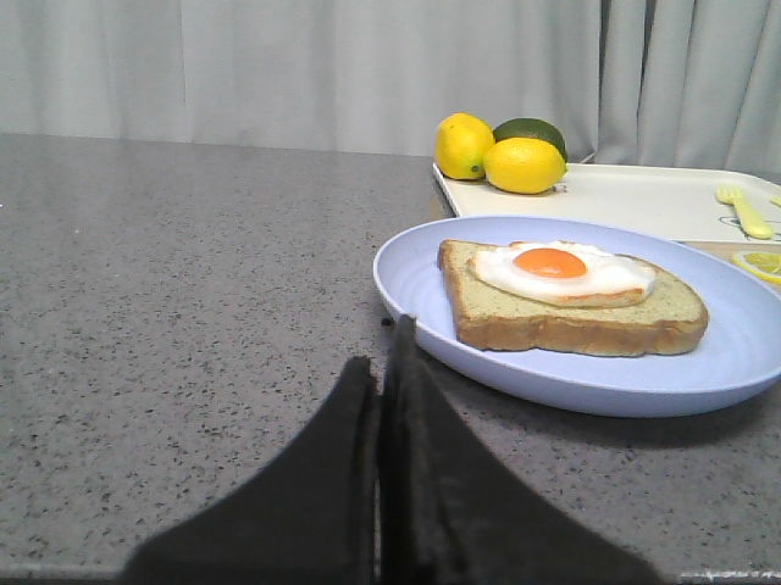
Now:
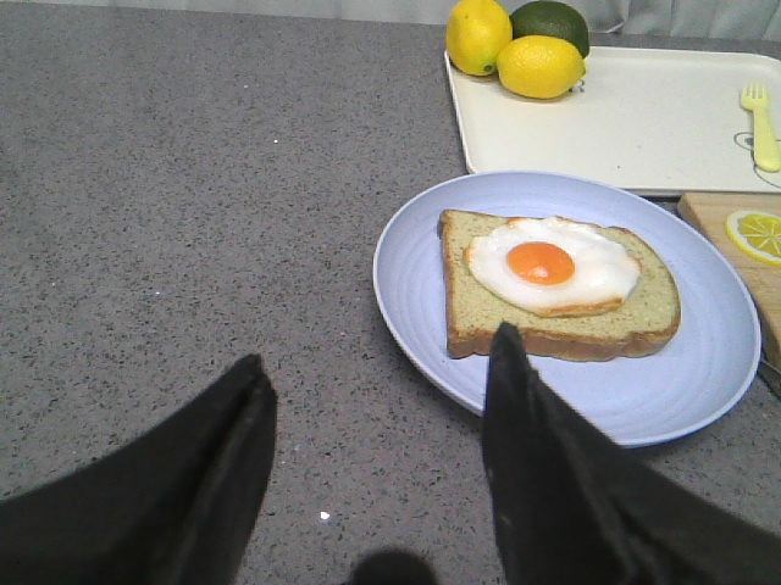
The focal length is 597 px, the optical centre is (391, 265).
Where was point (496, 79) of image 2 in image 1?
[483, 181]
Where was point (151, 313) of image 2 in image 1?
[126, 322]
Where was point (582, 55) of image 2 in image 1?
[562, 156]
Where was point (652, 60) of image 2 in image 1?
[626, 175]
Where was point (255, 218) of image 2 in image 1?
[247, 260]
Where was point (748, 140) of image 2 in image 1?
[734, 221]
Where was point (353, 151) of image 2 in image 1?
[348, 221]
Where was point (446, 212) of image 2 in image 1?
[445, 241]
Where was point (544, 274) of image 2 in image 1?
[556, 271]
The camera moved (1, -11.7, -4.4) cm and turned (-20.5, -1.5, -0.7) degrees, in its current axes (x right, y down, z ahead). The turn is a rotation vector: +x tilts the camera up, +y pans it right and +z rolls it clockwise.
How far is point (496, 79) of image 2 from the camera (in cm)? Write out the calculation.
Match in image 1: (483, 181)
Lens distortion: small
Without the rotation = (483, 181) rotated by (20.5, 1.5, 0.7) degrees = (515, -59)
Shift in y = -59 − 79 = -138 px
Pixels from centre = -59 − 265 = -324 px
Depth = (focal length × move down − pixels from centre × move ahead) / shift = (597 × (-11.7) − (-324) × (-4.4)) / (-138) = (-6984.9 − 1425.6) / (-138) = -8410.5 / (-138) = 60.9 cm
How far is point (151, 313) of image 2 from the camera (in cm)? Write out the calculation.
Match in image 1: (126, 322)
Lens distortion: small
Without the rotation = (126, 322) rotated by (20.5, 1.5, 0.7) degrees = (137, 102)
Shift in y = 102 − 313 = -211 px
Pixels from centre = 102 − 265 = -163 px
Depth = (focal length × move down − pixels from centre × move ahead) / shift = (597 × (-11.7) − (-163) × (-4.4)) / (-211) = (-6984.9 − 717.2) / (-211) = -7702.1 / (-211) = 36.5 cm
